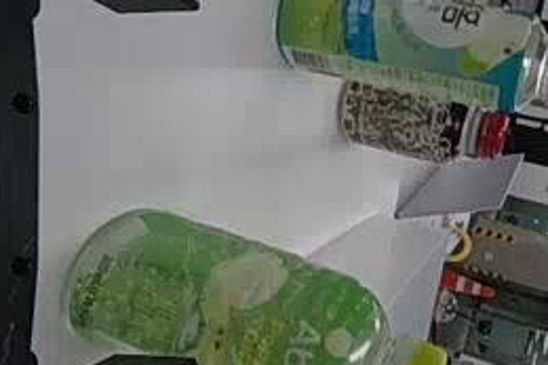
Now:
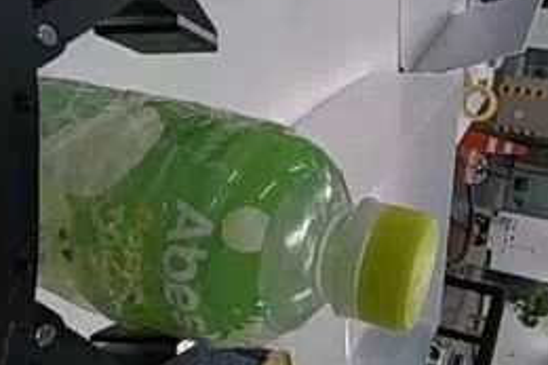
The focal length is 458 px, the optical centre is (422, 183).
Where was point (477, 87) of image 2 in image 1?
[454, 229]
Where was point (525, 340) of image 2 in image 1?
out of view
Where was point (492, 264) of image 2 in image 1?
out of view
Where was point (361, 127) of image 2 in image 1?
[365, 267]
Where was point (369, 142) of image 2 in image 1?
[372, 282]
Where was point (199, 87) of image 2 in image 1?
[253, 225]
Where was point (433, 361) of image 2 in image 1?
out of view
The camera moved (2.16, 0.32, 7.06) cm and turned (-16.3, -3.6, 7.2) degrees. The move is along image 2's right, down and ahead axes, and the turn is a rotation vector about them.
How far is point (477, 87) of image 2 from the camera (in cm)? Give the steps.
Match in image 1: (454, 229)
Lens distortion: small
With the camera's turn undone = (454, 229) rotated by (16.3, 3.6, -7.2) degrees = (481, 91)
Parallax in x = 481 - 477 = 4 px, too small to triangulate
Depth ~ 142.4 cm
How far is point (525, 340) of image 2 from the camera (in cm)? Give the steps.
Match in image 1: out of view, so can't triangulate
Depth ~ 870.3 cm
